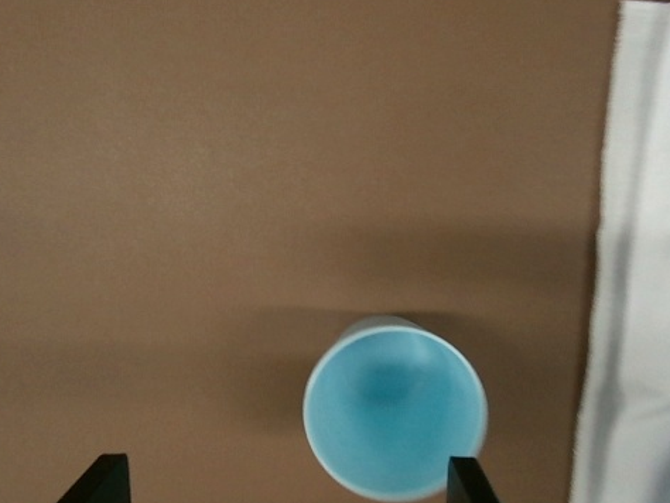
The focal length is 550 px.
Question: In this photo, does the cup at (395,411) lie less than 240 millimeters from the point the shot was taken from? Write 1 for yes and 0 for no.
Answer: 0

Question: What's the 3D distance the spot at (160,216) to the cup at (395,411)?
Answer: Around 172 millimeters.

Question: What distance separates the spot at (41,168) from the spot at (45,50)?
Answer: Around 64 millimeters.

